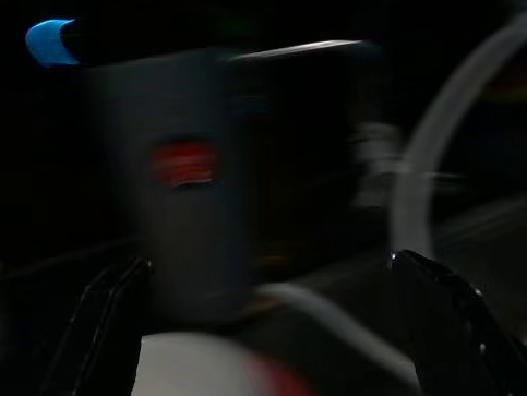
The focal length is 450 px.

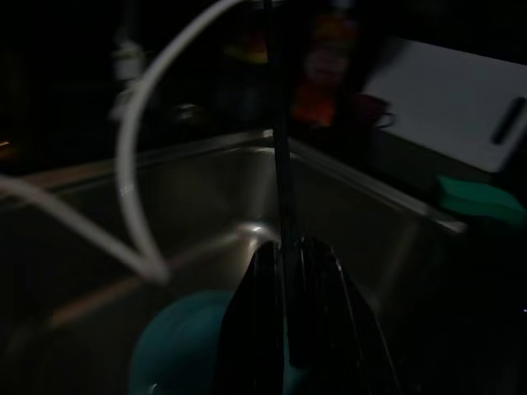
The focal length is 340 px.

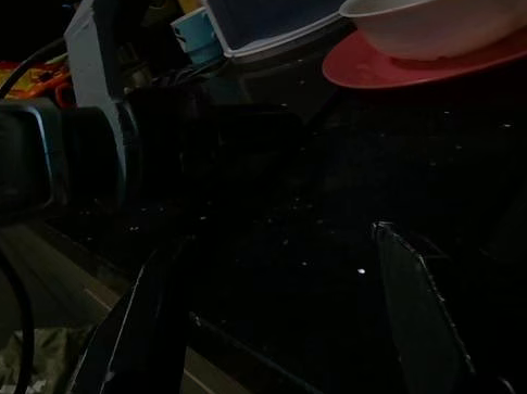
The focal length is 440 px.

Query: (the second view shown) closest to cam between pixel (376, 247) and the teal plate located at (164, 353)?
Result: The teal plate located at (164, 353).
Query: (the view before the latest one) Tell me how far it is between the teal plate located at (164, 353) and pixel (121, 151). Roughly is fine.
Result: 8 inches.
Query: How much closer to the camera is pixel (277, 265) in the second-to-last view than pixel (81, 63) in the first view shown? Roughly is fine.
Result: 10 inches.
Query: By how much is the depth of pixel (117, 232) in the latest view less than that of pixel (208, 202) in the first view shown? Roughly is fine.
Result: 4 inches.
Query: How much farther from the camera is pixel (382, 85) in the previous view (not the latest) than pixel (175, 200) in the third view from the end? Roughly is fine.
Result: 13 inches.
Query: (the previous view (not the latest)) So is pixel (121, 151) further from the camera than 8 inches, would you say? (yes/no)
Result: Yes.
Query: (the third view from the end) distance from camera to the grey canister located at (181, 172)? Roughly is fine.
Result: 14 inches.
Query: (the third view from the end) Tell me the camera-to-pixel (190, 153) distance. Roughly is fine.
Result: 14 inches.
